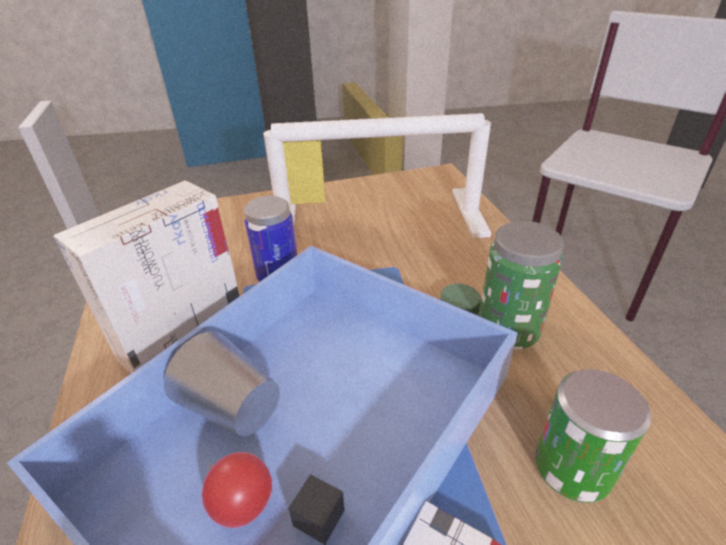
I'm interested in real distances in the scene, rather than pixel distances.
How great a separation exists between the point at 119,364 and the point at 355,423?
1.030 ft

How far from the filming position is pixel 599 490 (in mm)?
425

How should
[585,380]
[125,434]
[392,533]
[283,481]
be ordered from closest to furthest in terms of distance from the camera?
1. [392,533]
2. [585,380]
3. [283,481]
4. [125,434]

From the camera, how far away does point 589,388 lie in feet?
1.354

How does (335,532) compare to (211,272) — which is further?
(211,272)

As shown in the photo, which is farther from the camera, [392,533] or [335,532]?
[335,532]

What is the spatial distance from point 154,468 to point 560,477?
1.299 feet

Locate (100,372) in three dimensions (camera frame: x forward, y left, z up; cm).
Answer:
(58.5, 32.6, -12.5)

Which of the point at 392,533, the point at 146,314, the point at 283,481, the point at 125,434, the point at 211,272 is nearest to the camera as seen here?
the point at 392,533

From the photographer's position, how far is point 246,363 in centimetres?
48.9

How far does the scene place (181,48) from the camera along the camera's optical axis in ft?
7.578

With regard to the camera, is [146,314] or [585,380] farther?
[146,314]

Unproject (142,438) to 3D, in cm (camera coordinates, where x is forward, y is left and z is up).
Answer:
(50.6, 23.7, -17.8)

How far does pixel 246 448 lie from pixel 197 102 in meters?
2.374

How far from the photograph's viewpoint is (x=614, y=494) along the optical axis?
1.472 ft

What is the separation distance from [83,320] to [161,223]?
0.264 meters

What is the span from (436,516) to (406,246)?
45.4 cm

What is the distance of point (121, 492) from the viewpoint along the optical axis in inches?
18.05

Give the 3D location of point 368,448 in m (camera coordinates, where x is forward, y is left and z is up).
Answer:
(0.490, -0.006, -0.183)

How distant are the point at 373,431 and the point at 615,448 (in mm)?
231

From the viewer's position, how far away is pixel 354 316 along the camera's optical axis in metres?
0.648

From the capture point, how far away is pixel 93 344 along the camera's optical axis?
623 millimetres

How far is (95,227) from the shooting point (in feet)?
1.617
